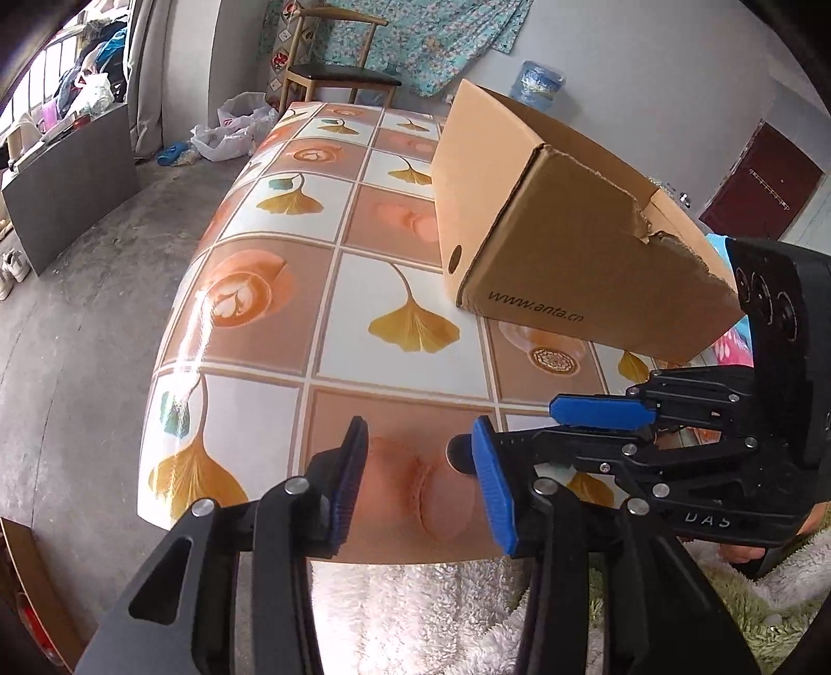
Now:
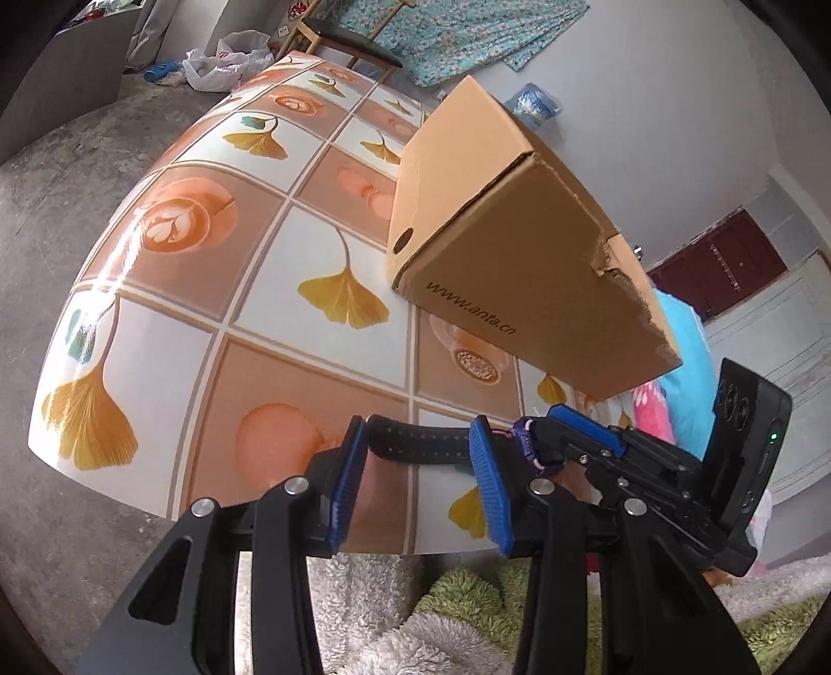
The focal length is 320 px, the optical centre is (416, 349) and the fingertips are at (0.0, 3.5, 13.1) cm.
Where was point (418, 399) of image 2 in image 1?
[503, 406]
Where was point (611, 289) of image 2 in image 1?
[661, 253]
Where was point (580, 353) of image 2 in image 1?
[651, 323]
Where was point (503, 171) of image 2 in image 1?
[523, 170]
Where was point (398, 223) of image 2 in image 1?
[446, 242]
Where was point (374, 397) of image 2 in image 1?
[461, 413]
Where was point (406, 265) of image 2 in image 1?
[464, 281]
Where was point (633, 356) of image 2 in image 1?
[702, 313]
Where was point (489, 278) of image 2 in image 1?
[543, 274]
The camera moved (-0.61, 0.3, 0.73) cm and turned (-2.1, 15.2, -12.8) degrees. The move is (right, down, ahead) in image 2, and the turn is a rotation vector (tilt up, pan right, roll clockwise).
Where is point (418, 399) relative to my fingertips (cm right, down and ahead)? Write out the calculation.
In image 1: (503, 406)
Lens distortion: too large to triangulate
Depth by eye ≈ 16.1 cm
Right of the camera = (x - centre x) * depth / focal length = (418 - 416) * 16.1 / 320 = 0.1 cm
Down from the camera = (y - centre y) * depth / focal length = (399 - 349) * 16.1 / 320 = 2.5 cm
From the fingertips = (right, down, depth) - fingertips = (0.1, 2.5, 16.1) - (0.0, 3.5, 13.1) = (0.1, -1.0, 3.0) cm
Between the fingers? no
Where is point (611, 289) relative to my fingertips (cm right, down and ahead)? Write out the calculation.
In image 1: (661, 253)
Lens distortion: too large to triangulate
Depth by eye ≈ 16.3 cm
Right of the camera ≈ 11.7 cm
Down from the camera ≈ -3.6 cm
From the fingertips = (right, down, depth) - fingertips = (11.7, -3.6, 16.3) - (0.0, 3.5, 13.1) = (11.7, -7.1, 3.2) cm
Between the fingers? no
